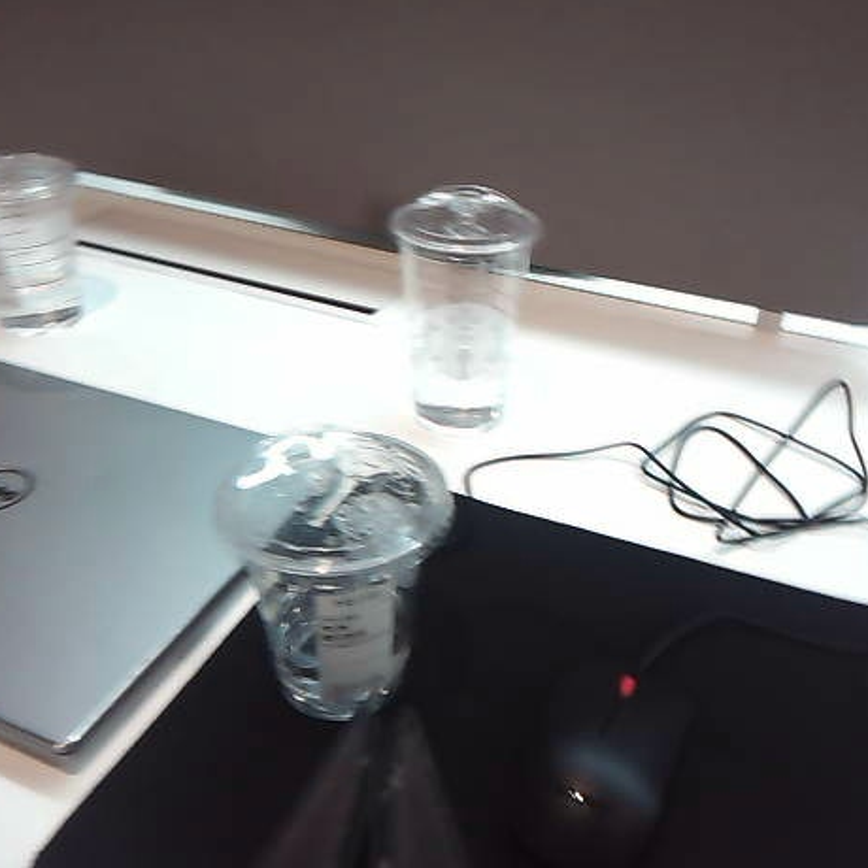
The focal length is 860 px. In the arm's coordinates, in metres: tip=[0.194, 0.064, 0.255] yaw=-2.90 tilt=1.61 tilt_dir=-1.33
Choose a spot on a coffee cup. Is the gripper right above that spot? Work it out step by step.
Coffee cup: pixel (336, 568)
Spot straight below the gripper: below the image
Offset right in the image ≈ -0.036 m
Offset up in the image ≈ 0.183 m
Image right, in the arm's axes = (cos(yaw), sin(yaw)) = (cos(-2.90), sin(-2.90)) = (-0.971, -0.239)
Image up, in the arm's axes = (-sin(yaw), cos(yaw)) = (0.239, -0.971)
Move = offset right · image right + offset up · image up = -0.036 · (-0.971, -0.239) + 0.183 · (0.239, -0.971) = (0.079, -0.169) m
Goal = tip + move = (0.194, 0.064) + (0.079, -0.169) = (0.273, -0.105) m
Distance to move = √(0.079² + (-0.169)²) = 0.187 m
Lined up (within 0.02 m)? 0.187 ≥ 0.02, so no
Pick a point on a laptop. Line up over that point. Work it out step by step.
Laptop: pixel (25, 529)
Spot straight below the gripper: below the image
Offset right in the image ≈ -0.224 m
Offset up in the image ≈ 0.302 m
Image right, in the arm's axes = (cos(yaw), sin(yaw)) = (cos(-2.90), sin(-2.90)) = (-0.971, -0.239)
Image up, in the arm's axes = (-sin(yaw), cos(yaw)) = (0.239, -0.971)
Move = offset right · image right + offset up · image up = -0.224 · (-0.971, -0.239) + 0.302 · (0.239, -0.971) = (0.290, -0.240) m
Goal = tip + move = (0.194, 0.064) + (0.290, -0.240) = (0.484, -0.176) m
Distance to move = √(0.290² + (-0.240)²) = 0.376 m
Lined up to begin with (within 0.02 m)? 0.376 ≥ 0.02, so no
